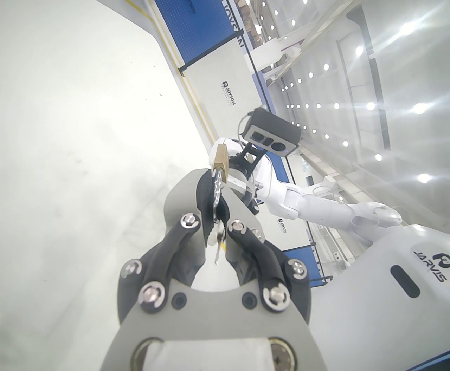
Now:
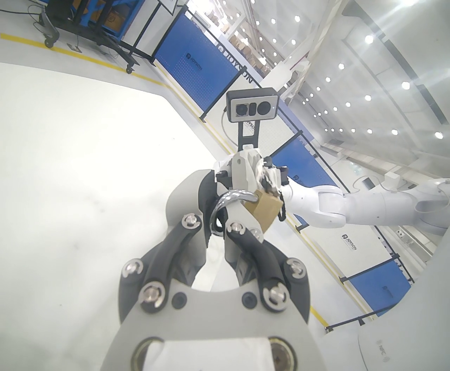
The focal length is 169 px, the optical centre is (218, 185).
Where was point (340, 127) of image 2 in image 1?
[304, 125]
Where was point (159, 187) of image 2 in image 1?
[143, 151]
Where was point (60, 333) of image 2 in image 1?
[46, 309]
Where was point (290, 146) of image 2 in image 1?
hidden
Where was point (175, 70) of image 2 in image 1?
[162, 1]
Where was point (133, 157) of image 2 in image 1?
[118, 108]
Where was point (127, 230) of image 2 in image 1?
[111, 197]
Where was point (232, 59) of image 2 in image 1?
[231, 17]
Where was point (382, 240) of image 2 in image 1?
[306, 228]
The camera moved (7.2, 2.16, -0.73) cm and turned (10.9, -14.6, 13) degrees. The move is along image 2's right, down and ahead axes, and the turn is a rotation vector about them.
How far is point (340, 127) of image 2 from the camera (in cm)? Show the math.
Same point in image 1: (304, 125)
Lens distortion: small
With the camera's turn undone = (304, 125) rotated by (-10.9, 14.6, -13) degrees = (344, 128)
Parallax in x = 344 − 340 = 4 px, too small to triangulate
Depth ≈ 651.5 cm
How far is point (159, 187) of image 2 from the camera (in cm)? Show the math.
Same point in image 1: (143, 151)
Lens distortion: small
With the camera's turn undone = (143, 151) rotated by (-10.9, 14.6, -13) degrees = (189, 196)
Parallax in x = 189 − 159 = 30 px
Pixels from centre = 189 − 218 = -29 px
Depth = (focal length × move right − pixels from centre × move ahead) / parallax = (169 × 7.2 − (-29) × (-0.73)) / 30 = (1216.8 − 21.17) / 30 = 1195.63 / 30 = 39.9 cm
